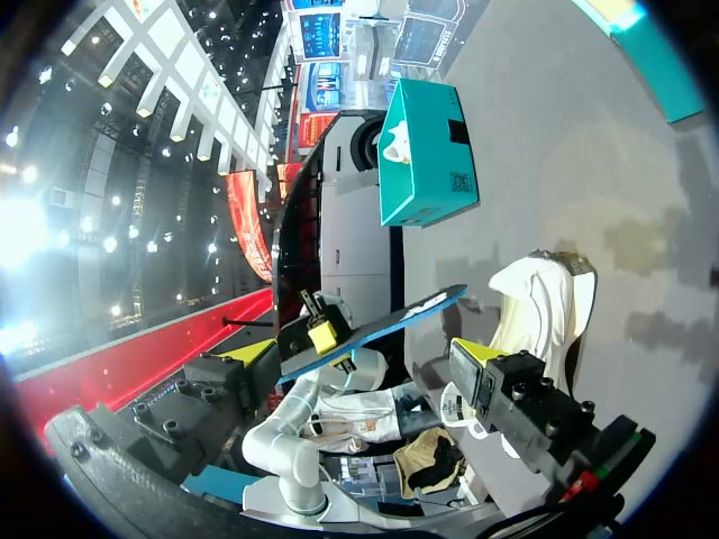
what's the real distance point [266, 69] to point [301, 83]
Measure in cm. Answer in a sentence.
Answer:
Measured point to point, point [266, 69] and point [301, 83] are 180.0 cm apart.
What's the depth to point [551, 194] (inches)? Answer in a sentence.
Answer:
From the lens, point [551, 194] is about 9.3 in away.
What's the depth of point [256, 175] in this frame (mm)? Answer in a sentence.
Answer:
The camera sees point [256, 175] at a depth of 5976 mm.
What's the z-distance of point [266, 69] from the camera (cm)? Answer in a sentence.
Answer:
In camera coordinates, point [266, 69] has a depth of 549.0 cm.
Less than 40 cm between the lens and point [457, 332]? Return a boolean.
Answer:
false
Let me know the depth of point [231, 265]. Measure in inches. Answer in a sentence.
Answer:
From the viewpoint of this photo, point [231, 265] is 234.2 in away.
